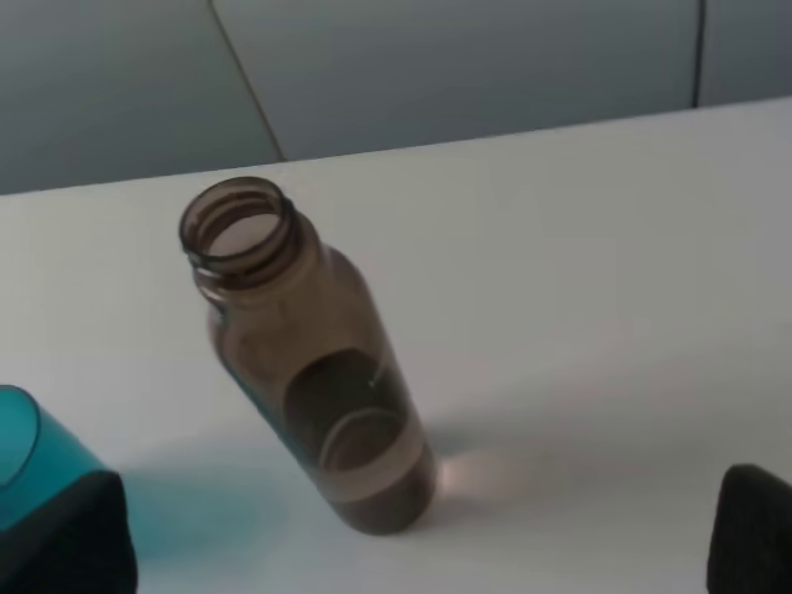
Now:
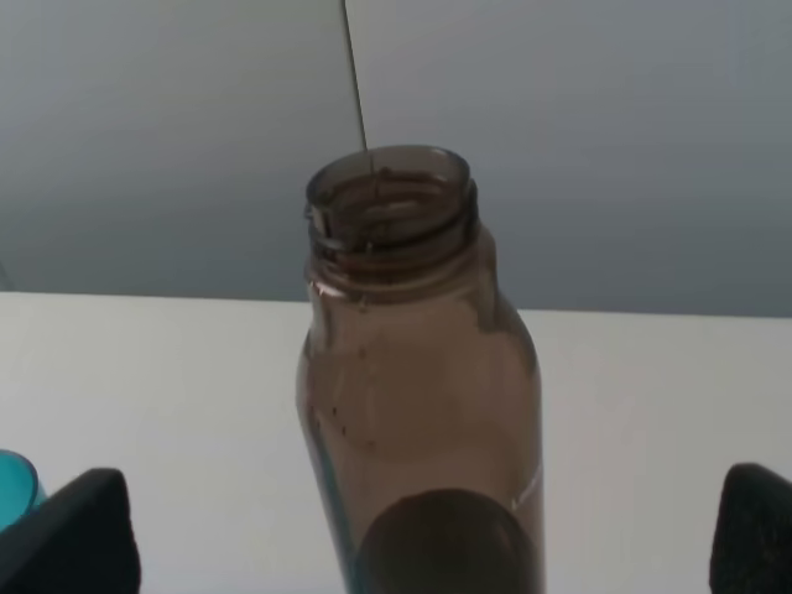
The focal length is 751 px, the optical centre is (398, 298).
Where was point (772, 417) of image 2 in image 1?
[593, 235]
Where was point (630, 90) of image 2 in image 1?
out of view
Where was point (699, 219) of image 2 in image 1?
[542, 43]
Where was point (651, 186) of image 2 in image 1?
[497, 20]
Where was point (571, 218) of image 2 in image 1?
[433, 57]
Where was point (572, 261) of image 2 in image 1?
[441, 94]
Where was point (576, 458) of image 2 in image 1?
[450, 297]
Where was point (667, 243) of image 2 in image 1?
[519, 67]
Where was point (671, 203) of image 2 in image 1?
[516, 33]
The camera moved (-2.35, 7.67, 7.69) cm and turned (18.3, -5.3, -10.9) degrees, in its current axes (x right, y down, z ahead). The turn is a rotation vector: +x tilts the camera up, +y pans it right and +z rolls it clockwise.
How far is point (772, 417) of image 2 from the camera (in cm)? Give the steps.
In image 1: (593, 235)
Lens distortion: small
With the camera's turn undone = (593, 235) rotated by (-18.3, 5.3, 10.9) degrees = (663, 527)
Disparity in y = 527 - 417 = 110 px
Pixels from centre = 527 - 298 = 229 px
Depth = (focal length * move down - pixels from centre * move ahead) / disparity = (751 * 7.67 - 229 * 7.69) / 110 = (5760.17 - 1761.01) / 110 = 3999.16 / 110 = 36.4 cm
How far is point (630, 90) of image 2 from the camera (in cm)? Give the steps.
In image 1: out of view, so can't triangulate
Estimated depth: about 47.5 cm
